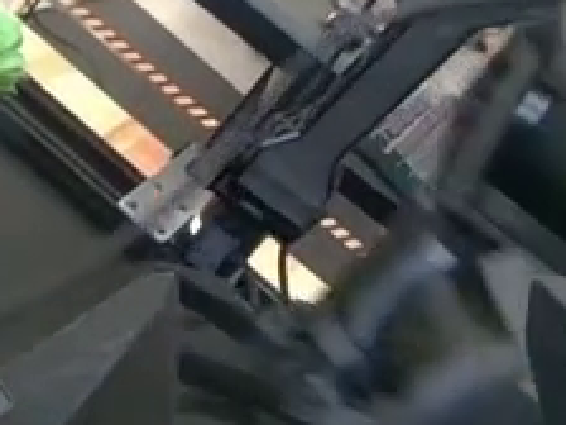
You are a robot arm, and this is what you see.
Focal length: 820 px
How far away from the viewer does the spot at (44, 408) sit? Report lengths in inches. about 2.7 in
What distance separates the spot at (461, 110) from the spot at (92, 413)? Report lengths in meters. about 0.233 m
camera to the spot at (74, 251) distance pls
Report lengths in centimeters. about 62.1 cm
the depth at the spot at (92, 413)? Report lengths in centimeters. about 7.4 cm
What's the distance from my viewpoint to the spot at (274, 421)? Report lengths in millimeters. about 270 mm
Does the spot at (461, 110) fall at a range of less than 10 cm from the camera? no
